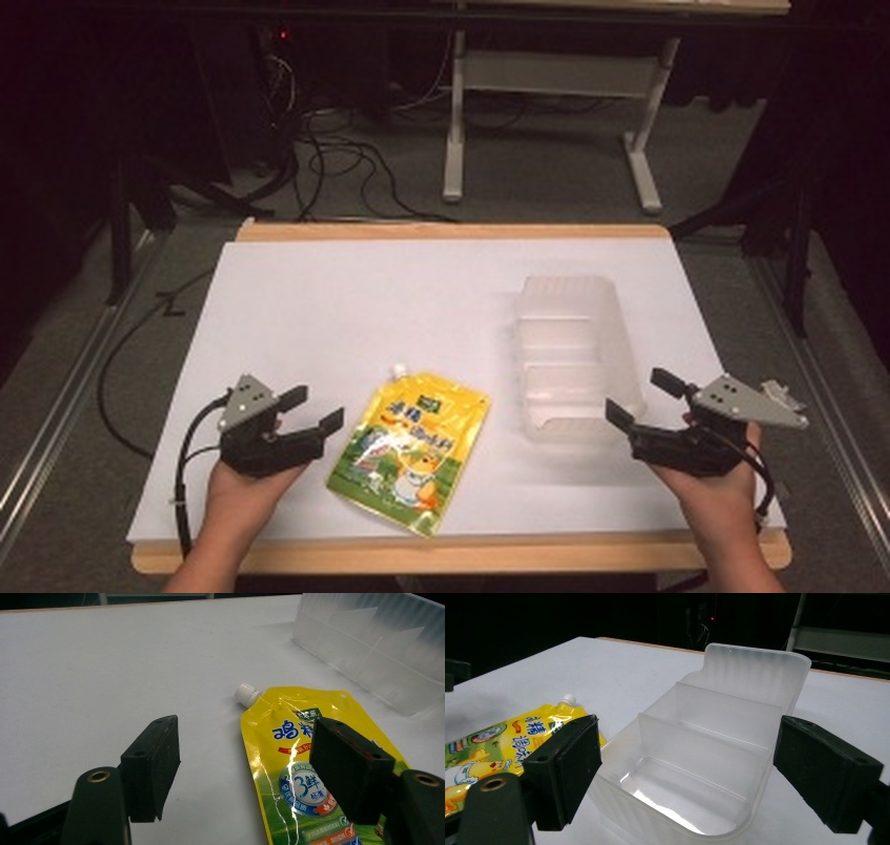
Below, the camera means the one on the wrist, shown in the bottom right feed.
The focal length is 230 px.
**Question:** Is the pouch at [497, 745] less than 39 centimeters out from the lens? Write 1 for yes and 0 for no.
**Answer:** 1

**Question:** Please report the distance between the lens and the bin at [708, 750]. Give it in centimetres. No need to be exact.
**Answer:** 21 centimeters

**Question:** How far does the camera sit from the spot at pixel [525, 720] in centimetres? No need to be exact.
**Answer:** 32 centimeters

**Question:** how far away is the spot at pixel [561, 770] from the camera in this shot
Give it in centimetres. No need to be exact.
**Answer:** 7 centimeters

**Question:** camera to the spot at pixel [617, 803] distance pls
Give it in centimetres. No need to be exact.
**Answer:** 15 centimeters

